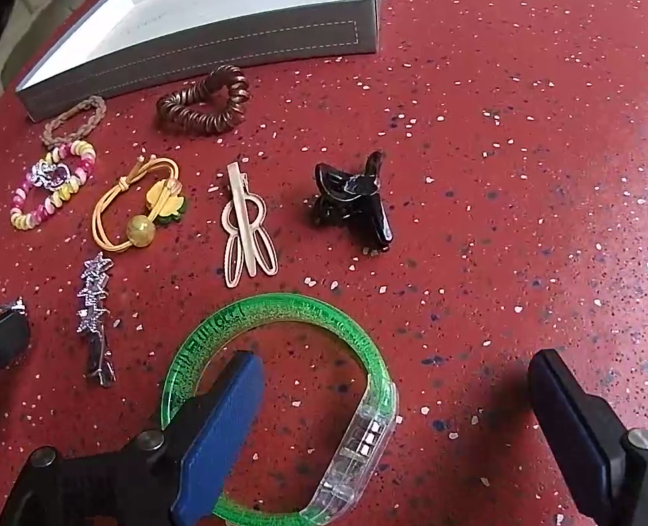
Checking: how far is the surface at (x=615, y=21) from my camera right now? Roughly is fine.
Answer:
21 centimetres
Range to the surface at (x=632, y=463)? Roughly is fine.
Answer:
6 centimetres
Is the distance from the camera to the surface at (x=119, y=250) smaller than the distance from the camera to the red bench @ (x=606, y=195)?
Answer:
no
Can you see whether the surface at (x=157, y=49) or the surface at (x=582, y=260) is farther from the camera?
Answer:
the surface at (x=157, y=49)
Depth to the surface at (x=373, y=71), please. Roughly is fine.
Answer:
21 centimetres
